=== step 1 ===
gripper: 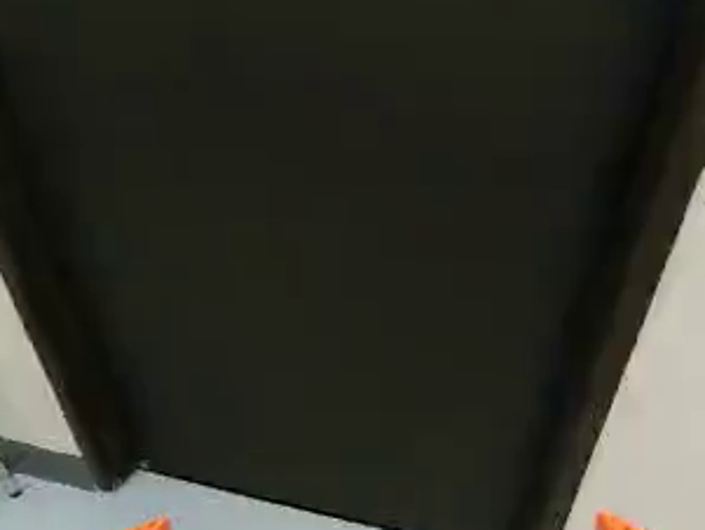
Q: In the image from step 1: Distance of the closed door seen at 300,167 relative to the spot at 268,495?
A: Roughly 70.2 cm in a straight line.
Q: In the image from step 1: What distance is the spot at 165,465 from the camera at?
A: Estimated at 119.3 cm.
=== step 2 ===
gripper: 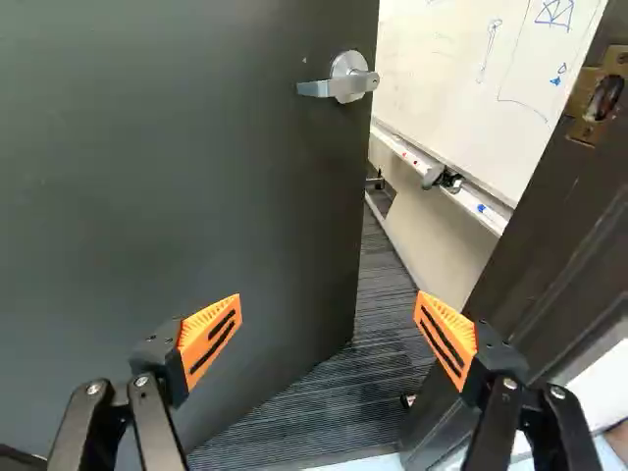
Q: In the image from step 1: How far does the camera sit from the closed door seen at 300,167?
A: Depth: 80.5 cm.
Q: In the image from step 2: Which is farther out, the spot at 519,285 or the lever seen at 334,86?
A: The lever seen at 334,86, by depth.
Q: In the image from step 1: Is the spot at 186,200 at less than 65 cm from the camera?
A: No.
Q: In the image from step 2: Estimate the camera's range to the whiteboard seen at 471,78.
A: It's 70.2 cm away.
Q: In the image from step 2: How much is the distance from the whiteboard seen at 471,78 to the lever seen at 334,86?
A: They're about 57.7 cm apart.
